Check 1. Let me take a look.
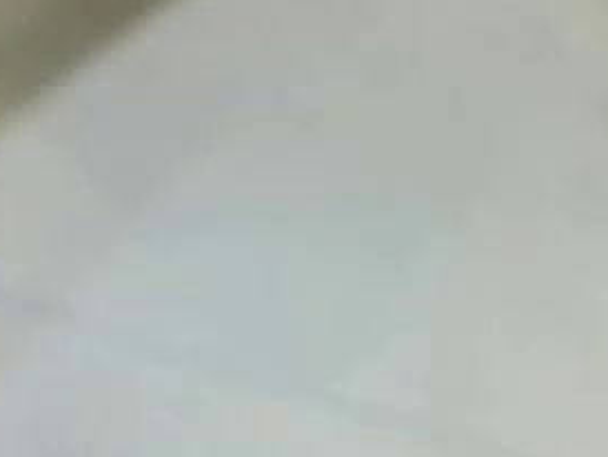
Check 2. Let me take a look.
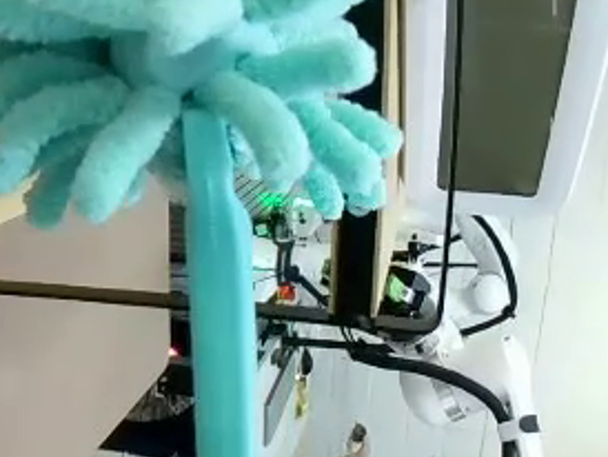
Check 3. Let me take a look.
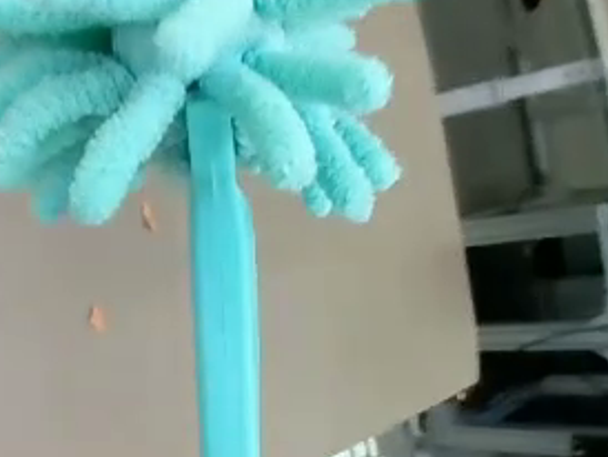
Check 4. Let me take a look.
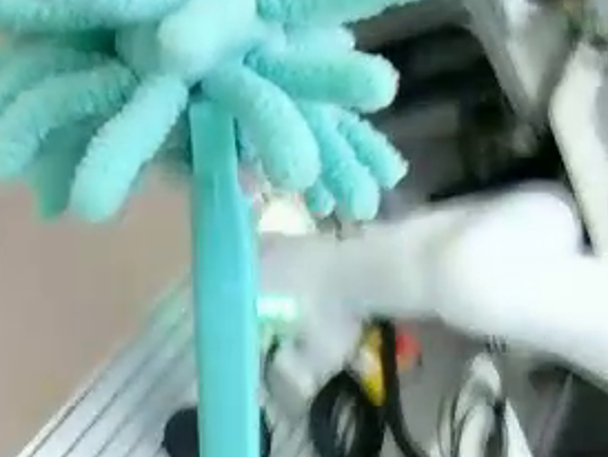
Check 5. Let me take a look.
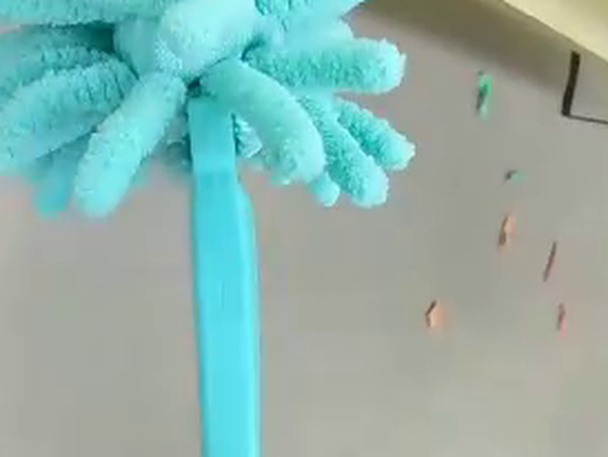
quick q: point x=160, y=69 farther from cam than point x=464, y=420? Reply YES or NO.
NO
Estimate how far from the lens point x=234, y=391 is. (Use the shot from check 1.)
Depth: 35.3 centimeters.
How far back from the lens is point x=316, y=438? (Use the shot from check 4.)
About 110.3 centimeters from the camera.
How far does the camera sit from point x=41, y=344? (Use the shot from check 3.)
I'd say 57.9 centimeters.
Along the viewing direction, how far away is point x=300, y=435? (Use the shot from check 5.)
Depth: 55.9 centimeters.
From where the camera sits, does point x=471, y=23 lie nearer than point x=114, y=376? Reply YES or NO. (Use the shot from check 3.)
NO
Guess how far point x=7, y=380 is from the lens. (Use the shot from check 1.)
Depth: 32.2 centimeters.
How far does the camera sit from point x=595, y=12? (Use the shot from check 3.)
It's 165.6 centimeters away.
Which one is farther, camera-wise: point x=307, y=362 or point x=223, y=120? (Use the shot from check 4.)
Point x=307, y=362 is farther.
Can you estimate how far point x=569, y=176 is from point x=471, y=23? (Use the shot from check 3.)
Somewhere around 83.5 centimeters.
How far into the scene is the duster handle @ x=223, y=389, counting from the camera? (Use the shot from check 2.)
Around 11.8 centimeters.
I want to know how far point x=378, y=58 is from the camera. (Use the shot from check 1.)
I'd say 42.3 centimeters.
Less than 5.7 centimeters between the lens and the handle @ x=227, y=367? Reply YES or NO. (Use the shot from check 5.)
NO
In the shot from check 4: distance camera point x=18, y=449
Looks like 60.4 centimeters.
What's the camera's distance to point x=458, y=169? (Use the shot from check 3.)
Approximately 276.5 centimeters.
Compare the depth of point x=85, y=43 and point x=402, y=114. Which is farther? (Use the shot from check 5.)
I think point x=402, y=114.
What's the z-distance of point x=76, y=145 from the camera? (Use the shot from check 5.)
Around 13.8 centimeters.
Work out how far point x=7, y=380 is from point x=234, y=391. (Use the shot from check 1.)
Around 10.0 centimeters.
